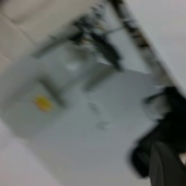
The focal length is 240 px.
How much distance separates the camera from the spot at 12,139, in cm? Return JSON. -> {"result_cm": 297.2}
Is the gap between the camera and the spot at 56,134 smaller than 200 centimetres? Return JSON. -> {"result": false}
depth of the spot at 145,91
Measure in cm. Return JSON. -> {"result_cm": 301.1}
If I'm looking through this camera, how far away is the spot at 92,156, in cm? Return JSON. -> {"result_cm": 311.3}
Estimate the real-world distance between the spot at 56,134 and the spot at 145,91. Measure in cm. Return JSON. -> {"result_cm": 125.7}
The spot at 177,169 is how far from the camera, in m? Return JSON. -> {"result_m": 0.096}
